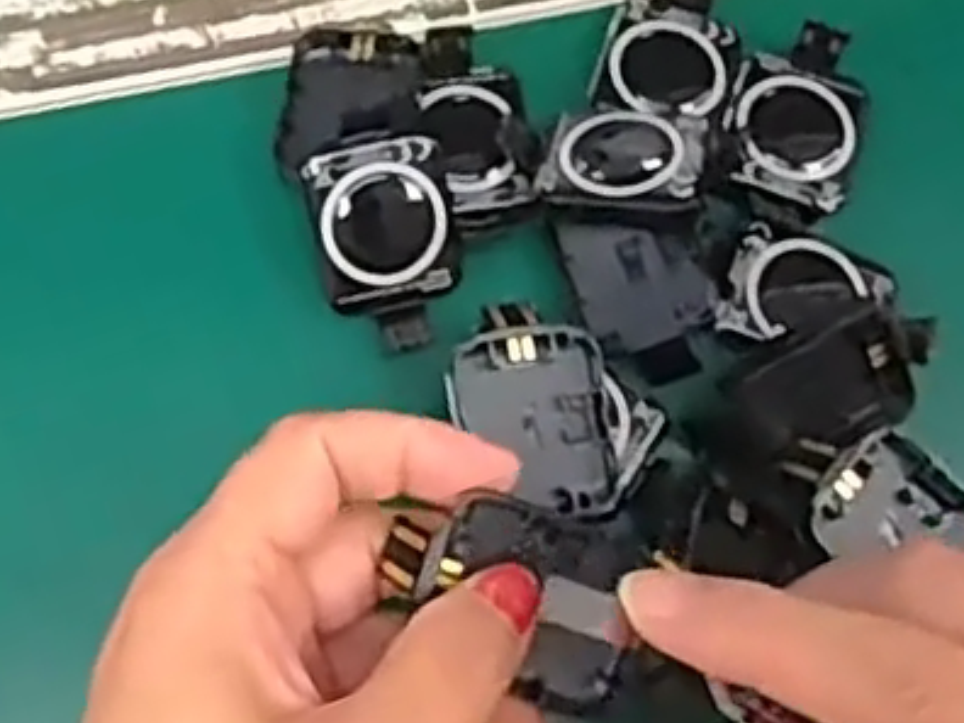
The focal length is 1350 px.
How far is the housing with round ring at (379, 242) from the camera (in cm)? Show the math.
Edge pixels: (363, 139), (413, 348)
Actual size ≈ 5.0 cm
Size in pixels = √((413 − 363)² + (348 − 139)²) = 215 px
Depth = focal length × actual size / size in pixels = 1350 × 5.0 / 215 = 31.4 cm
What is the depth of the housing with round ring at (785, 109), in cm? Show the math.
Edge pixels: (808, 21), (808, 221)
Actual size ≈ 5.0 cm
Size in pixels = 221 − 21 = 200 px
Depth = focal length × actual size / size in pixels = 1350 × 5.0 / 200 = 33.8 cm
